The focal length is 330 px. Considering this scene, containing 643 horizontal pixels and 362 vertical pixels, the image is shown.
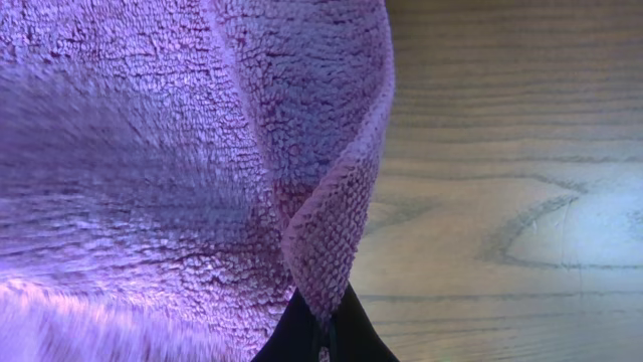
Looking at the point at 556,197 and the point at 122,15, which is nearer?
the point at 122,15

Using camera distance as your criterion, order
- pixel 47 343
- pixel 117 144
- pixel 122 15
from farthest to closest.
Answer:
pixel 47 343 → pixel 117 144 → pixel 122 15

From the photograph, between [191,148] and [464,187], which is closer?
[191,148]

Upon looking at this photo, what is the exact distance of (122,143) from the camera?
0.142 m

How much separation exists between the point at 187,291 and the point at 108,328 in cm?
4.9

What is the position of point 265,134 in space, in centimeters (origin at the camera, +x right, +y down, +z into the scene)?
(-2.3, -2.0, 14.5)

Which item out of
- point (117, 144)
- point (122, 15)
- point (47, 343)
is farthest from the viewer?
point (47, 343)

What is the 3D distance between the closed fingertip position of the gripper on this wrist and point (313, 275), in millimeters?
19

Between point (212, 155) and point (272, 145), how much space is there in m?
0.028

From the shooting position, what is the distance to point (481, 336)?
20.9cm

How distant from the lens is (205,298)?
17.0cm

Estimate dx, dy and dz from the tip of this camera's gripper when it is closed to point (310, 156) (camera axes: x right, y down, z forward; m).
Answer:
(-0.003, -0.045, 0.053)

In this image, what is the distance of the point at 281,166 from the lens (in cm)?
14.8

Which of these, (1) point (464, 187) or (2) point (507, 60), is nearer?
(2) point (507, 60)

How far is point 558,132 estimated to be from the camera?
0.161 m

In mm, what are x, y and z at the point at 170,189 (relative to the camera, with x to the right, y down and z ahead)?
(-70, 5, 153)

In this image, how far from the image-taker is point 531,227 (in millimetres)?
181

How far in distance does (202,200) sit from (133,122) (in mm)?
46

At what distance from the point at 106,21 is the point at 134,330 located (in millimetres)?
151

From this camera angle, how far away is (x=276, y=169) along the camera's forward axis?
0.149 meters

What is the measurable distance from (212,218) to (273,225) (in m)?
0.031

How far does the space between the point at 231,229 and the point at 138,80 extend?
0.255 feet

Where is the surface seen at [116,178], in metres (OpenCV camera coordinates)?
(-0.093, 0.000, 0.149)

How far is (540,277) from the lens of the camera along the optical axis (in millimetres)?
195

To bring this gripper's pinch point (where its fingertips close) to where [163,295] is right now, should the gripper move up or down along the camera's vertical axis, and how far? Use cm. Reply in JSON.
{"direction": "down", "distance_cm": 2.6}

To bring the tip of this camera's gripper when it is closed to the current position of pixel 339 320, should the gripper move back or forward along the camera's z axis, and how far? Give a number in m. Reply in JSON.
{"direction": "back", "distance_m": 0.026}

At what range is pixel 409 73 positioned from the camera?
0.144m
